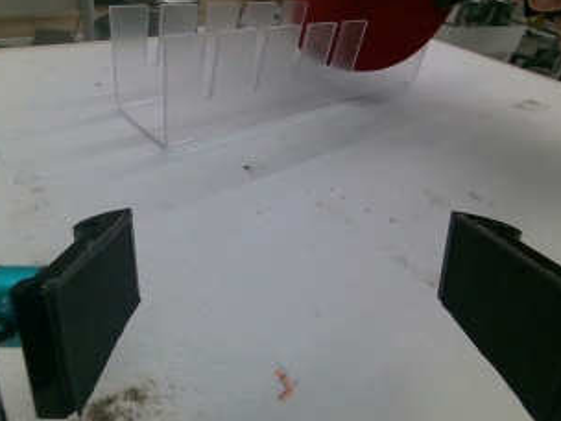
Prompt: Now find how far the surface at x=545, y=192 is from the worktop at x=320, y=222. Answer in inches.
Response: approximately 6.9 in

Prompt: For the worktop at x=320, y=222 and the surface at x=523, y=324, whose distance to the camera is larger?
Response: the worktop at x=320, y=222

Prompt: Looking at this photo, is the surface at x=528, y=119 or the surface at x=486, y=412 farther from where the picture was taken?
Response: the surface at x=528, y=119

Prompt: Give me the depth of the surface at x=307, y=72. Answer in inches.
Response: approximately 11.9 in

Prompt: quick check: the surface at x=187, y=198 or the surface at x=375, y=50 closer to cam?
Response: the surface at x=187, y=198

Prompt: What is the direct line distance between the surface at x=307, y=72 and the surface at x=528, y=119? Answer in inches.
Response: approximately 9.5 in

